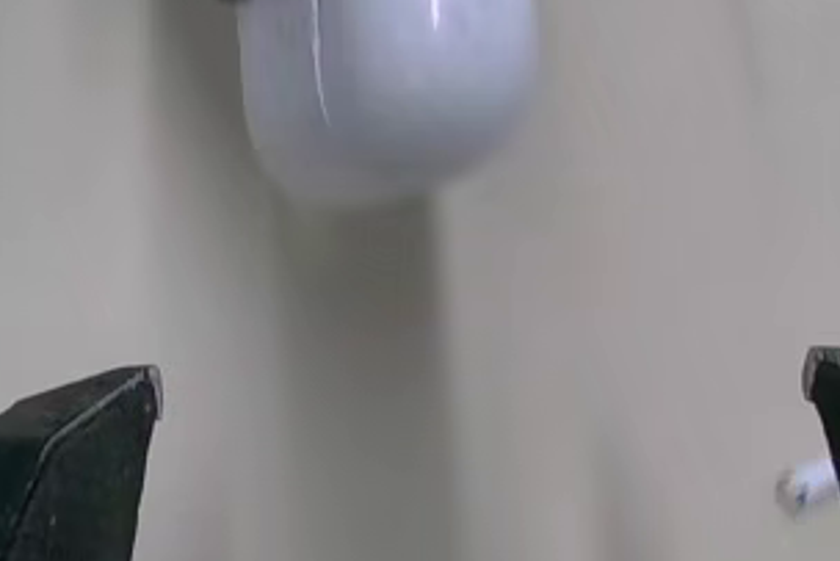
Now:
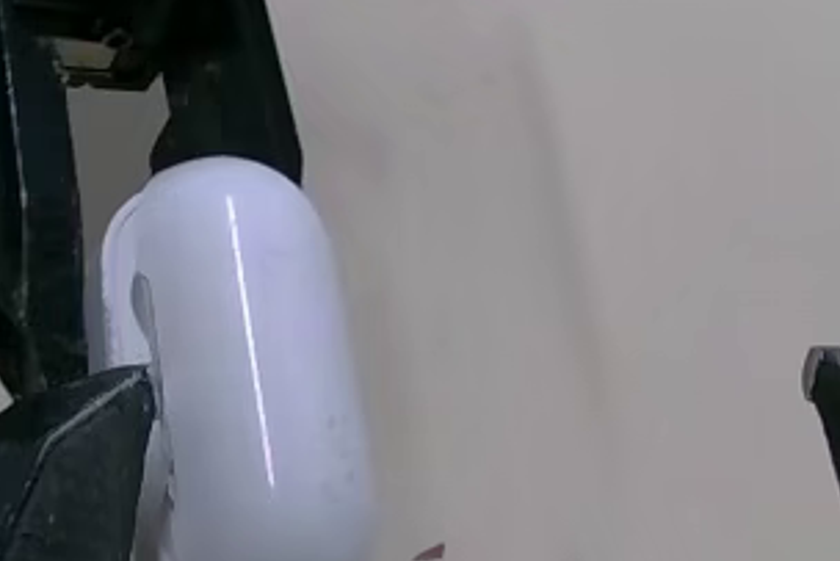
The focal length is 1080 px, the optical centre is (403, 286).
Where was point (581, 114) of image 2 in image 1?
out of view
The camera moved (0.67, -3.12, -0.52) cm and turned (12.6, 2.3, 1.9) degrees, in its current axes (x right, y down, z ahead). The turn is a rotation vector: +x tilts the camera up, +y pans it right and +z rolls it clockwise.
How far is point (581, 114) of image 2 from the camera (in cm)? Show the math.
Match in image 1: out of view, so can't triangulate
Depth ≈ 28.6 cm
